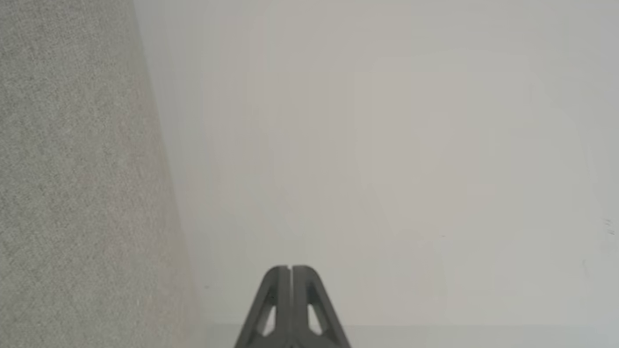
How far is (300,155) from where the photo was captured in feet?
1.883

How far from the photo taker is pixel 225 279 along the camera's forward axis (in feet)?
2.315

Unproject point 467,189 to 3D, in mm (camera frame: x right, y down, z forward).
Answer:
(213, 21, 584)

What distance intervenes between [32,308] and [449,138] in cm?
48.4

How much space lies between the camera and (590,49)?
0.478 metres

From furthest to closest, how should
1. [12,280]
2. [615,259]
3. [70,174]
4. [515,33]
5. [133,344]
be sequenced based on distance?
1. [615,259]
2. [515,33]
3. [133,344]
4. [70,174]
5. [12,280]

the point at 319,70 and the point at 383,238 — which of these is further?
the point at 383,238

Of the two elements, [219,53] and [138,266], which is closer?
[138,266]

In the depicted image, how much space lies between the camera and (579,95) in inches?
19.85

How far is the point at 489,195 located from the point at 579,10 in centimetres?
23.7

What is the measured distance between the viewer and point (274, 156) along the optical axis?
57.7cm

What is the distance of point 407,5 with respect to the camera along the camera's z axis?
483 millimetres

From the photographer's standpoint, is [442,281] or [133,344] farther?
[442,281]

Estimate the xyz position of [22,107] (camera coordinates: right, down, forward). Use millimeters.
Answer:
(-132, -31, 195)

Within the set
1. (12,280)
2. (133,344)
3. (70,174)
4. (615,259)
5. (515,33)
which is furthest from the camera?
(615,259)

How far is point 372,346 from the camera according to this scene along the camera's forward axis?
0.757m

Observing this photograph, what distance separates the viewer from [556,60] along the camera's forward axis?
19.27 inches

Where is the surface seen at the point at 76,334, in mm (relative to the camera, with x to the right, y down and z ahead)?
(-128, 88, 227)

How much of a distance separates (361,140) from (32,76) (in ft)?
1.340

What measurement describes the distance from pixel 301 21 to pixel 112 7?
0.791 feet

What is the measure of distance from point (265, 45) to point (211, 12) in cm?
7.0

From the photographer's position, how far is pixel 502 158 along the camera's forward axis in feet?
1.827

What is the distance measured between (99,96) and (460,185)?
462mm
